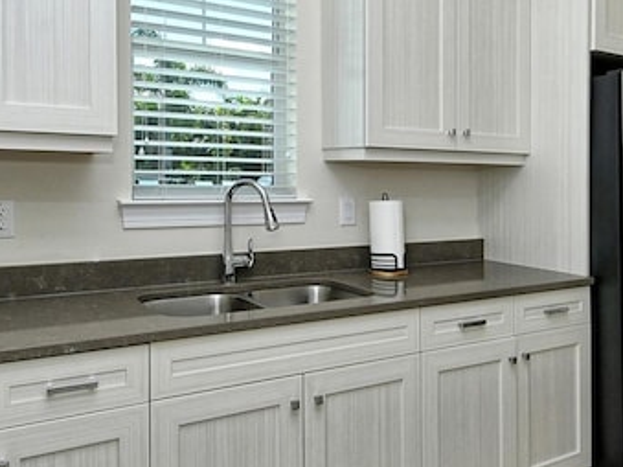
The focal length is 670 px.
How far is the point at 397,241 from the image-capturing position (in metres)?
2.68

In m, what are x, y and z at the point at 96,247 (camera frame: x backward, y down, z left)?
(-2.26, 0.05, 0.73)

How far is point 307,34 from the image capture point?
265 centimetres

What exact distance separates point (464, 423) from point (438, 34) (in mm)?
1471

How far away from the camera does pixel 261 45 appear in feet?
8.43

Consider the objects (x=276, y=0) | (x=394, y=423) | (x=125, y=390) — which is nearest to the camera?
(x=125, y=390)

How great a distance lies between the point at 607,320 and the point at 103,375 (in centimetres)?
196

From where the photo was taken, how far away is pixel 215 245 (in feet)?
8.14

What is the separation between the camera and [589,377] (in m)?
2.71

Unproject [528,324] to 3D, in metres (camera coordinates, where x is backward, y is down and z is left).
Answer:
(-2.51, 0.34, -0.81)

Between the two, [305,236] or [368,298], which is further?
[305,236]

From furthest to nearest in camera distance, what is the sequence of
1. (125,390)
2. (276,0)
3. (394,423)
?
1. (276,0)
2. (394,423)
3. (125,390)

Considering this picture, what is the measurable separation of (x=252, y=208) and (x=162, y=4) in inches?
32.0

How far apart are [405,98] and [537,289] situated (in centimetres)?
88

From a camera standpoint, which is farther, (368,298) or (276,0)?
(276,0)

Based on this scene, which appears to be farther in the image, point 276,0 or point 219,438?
point 276,0

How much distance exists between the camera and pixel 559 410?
2.63 m

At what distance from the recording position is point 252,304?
238 cm

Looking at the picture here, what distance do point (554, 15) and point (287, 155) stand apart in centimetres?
128

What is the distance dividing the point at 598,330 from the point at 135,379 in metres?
1.89

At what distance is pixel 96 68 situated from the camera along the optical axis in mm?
1883

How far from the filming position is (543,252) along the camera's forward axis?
9.45ft

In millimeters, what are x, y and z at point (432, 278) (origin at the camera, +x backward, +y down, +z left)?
(-2618, 173, -473)
